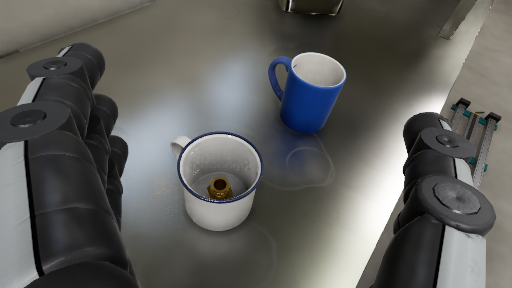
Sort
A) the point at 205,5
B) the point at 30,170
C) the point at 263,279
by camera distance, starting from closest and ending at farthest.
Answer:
the point at 30,170 → the point at 263,279 → the point at 205,5

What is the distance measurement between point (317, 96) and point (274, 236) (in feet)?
0.616

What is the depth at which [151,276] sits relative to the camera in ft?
0.973

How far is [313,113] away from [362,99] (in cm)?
16.0

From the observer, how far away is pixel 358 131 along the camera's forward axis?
0.468 meters

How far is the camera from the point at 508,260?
1.343 metres

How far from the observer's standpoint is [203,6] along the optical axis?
66.3 cm

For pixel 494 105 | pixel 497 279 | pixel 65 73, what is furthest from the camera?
pixel 494 105

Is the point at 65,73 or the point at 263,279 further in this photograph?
the point at 263,279

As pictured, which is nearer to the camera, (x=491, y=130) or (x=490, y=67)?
(x=491, y=130)

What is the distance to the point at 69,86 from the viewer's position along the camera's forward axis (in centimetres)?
8.7

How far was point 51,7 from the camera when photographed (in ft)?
1.615

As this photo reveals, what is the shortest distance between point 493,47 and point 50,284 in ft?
11.737

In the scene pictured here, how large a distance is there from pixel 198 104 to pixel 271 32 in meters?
0.275

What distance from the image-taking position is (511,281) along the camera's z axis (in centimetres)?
128.1

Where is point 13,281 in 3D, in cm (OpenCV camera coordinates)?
(-3.4, 1.9, 4.1)

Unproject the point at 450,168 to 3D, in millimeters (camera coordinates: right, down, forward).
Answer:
(66, 8, 98)

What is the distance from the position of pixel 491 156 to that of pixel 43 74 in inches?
88.74

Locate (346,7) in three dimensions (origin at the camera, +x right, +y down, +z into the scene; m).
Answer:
(0.236, -0.355, 0.753)

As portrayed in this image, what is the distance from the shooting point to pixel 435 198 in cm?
8.5

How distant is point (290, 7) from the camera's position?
26.67 inches

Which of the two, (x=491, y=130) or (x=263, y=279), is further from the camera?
(x=491, y=130)

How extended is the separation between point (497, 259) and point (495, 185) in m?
0.471
